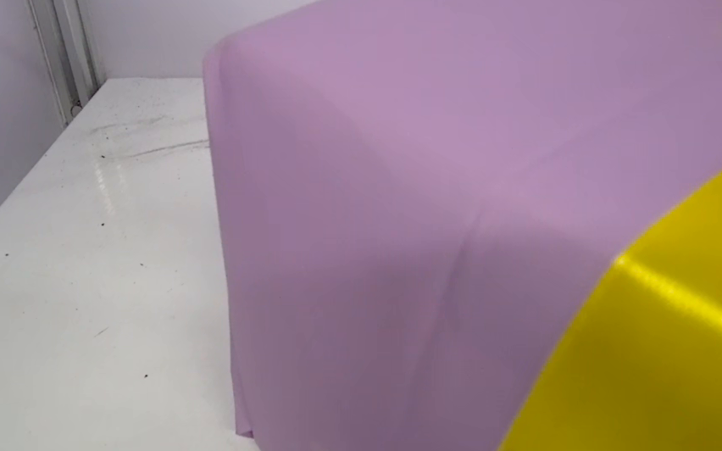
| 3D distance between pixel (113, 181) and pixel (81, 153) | 0.048 metres. |
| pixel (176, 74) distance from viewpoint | 0.469 metres. |
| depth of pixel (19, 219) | 0.299 metres. |
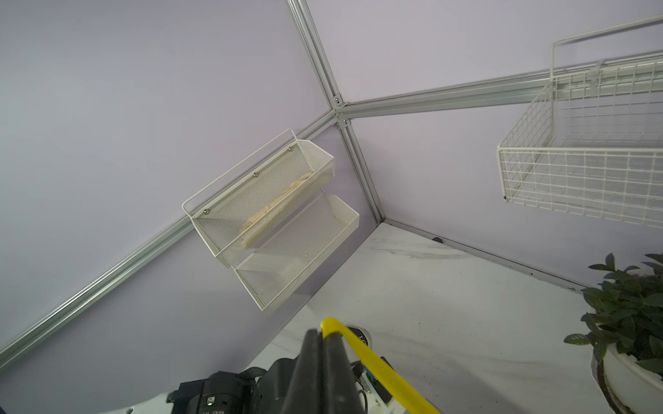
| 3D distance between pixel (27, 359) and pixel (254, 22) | 0.779 metres. |
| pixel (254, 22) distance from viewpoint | 0.563 metres. |
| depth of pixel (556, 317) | 0.489 metres. |
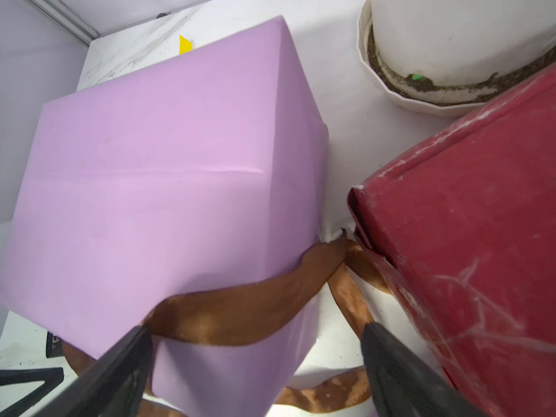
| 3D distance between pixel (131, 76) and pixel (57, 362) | 0.406 metres. |
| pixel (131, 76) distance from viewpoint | 0.144 metres. |
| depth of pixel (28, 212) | 0.163 metres. |
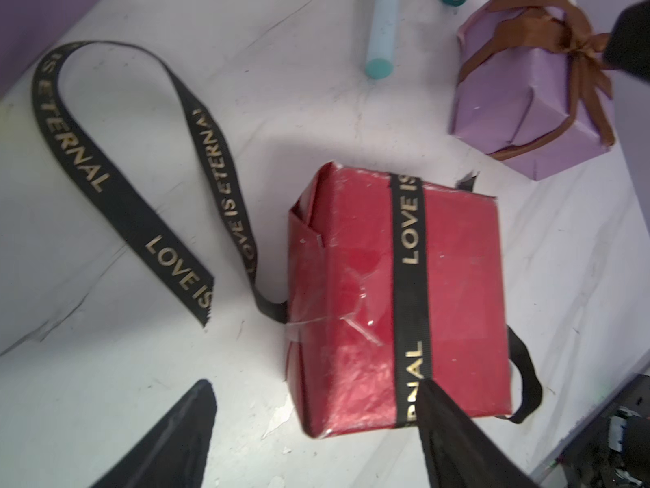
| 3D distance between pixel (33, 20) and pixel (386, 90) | 0.258 metres. |
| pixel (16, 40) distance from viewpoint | 0.146 metres. |
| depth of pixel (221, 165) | 0.202 metres. |
